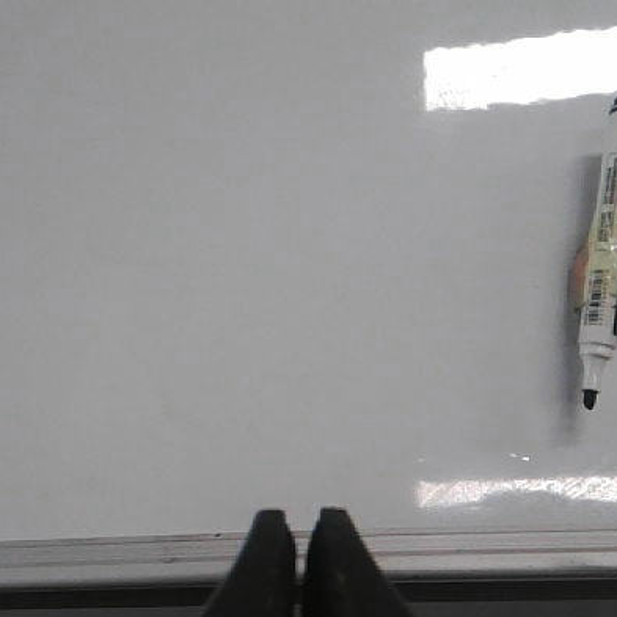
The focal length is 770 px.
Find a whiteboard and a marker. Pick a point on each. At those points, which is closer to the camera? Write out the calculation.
Whiteboard: pixel (154, 267), depth ≈ 35.9 cm
Marker: pixel (608, 273), depth ≈ 31.5 cm
Comparison: 31.5 < 35.9
Closer to the camera: marker
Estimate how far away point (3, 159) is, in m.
0.38
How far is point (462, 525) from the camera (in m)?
0.32
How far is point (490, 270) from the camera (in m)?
0.34
